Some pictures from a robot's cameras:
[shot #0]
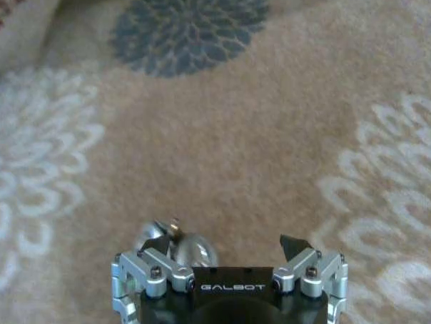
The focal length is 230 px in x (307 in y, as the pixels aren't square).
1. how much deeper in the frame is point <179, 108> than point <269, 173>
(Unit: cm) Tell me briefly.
By about 8cm.
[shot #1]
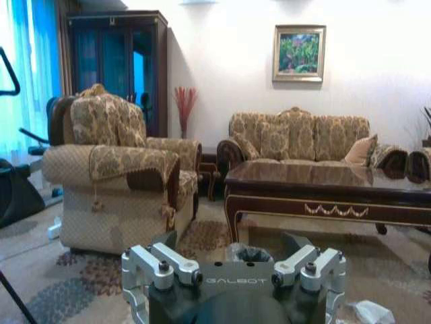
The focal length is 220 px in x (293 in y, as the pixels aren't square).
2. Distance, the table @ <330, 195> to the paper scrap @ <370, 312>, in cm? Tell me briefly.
Straight line: 59cm.
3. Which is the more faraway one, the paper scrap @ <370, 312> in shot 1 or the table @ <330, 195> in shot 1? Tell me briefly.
the table
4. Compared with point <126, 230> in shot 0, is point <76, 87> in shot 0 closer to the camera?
nope
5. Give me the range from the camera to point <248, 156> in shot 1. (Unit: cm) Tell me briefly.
The depth is 288cm.
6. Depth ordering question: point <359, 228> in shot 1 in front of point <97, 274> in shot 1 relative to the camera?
nope
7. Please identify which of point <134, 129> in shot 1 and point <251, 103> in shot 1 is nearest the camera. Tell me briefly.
Closer: point <134, 129> in shot 1
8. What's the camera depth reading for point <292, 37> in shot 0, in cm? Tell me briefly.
About 44cm.
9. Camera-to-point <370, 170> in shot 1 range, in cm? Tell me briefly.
Somewhere near 231cm.
